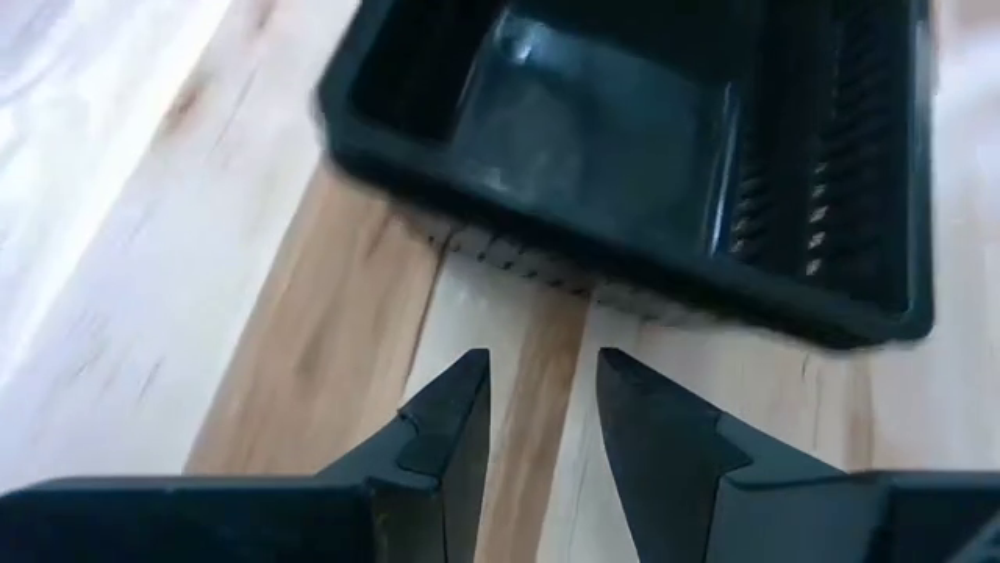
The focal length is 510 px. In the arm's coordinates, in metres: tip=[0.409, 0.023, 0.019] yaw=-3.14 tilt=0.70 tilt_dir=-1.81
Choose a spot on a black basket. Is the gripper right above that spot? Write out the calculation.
Black basket: at (675, 139)
Going straight down, the gripper lands at: (518, 393)
Error right in the image ≈ 0.053 m
Error up in the image ≈ 0.083 m
Image right, in the arm's axes = (cos(yaw), sin(yaw)) = (cos(-3.14), sin(-3.14)) = (-1.000, -0.002)
Image up, in the arm's axes = (-sin(yaw), cos(yaw)) = (0.002, -1.000)
Move = error right × image right + error up × image up = 0.053 × (-1.000, -0.002) + 0.083 × (0.002, -1.000) = (-0.053, -0.083) m
Target = tip + move = (0.409, 0.023) + (-0.053, -0.083) = (0.356, -0.060) m
Distance to move = √((-0.053)² + (-0.083)²) = 0.098 m
Lined up (within 0.02 m)? 0.098 ≥ 0.02, so no
